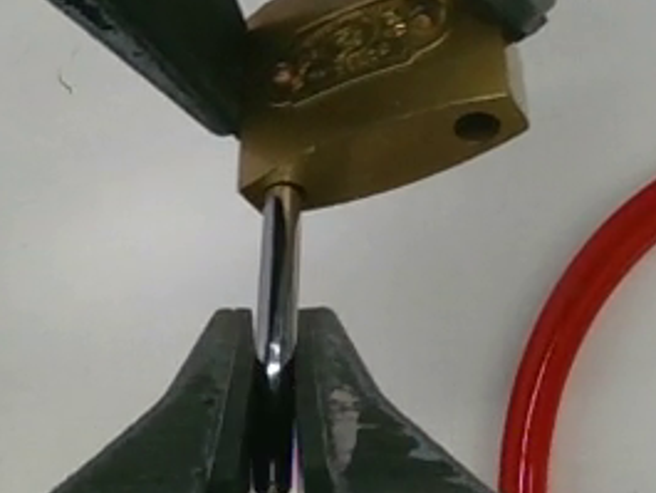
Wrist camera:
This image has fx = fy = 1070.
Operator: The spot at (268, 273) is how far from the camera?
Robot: About 132 mm
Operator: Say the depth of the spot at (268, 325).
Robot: About 128 mm
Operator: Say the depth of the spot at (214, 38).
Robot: About 133 mm
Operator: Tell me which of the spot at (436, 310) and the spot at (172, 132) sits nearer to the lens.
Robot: The spot at (436, 310)
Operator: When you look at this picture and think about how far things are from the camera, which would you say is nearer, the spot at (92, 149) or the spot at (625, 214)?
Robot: The spot at (625, 214)
